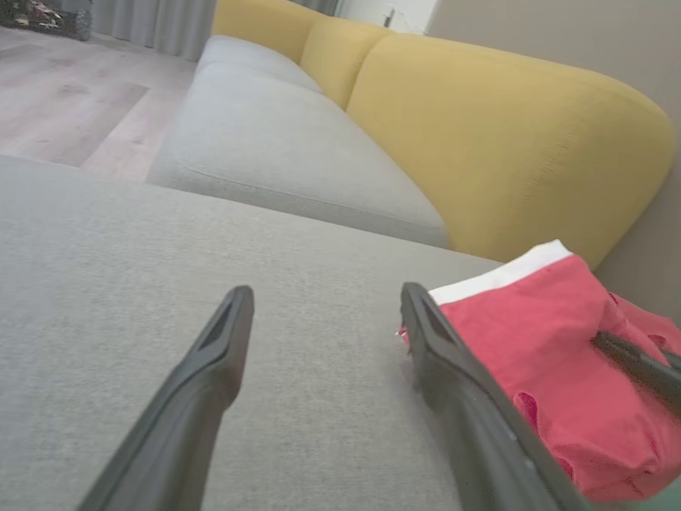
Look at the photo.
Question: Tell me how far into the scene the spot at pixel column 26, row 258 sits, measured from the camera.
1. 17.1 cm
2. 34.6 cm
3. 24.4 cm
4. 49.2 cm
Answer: 3.

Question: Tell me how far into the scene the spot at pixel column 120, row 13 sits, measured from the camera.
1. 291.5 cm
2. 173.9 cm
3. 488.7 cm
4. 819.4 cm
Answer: 1.

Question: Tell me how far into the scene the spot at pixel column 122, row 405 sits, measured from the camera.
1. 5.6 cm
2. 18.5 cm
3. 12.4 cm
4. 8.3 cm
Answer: 2.

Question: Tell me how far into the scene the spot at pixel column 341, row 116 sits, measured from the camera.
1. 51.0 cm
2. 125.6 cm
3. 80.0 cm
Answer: 2.

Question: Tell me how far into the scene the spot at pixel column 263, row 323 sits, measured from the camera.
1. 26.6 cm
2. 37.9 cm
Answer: 1.

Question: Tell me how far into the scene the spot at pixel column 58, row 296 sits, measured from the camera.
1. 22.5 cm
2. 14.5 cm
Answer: 1.

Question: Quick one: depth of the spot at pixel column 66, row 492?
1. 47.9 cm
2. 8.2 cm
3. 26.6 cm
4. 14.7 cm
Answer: 4.

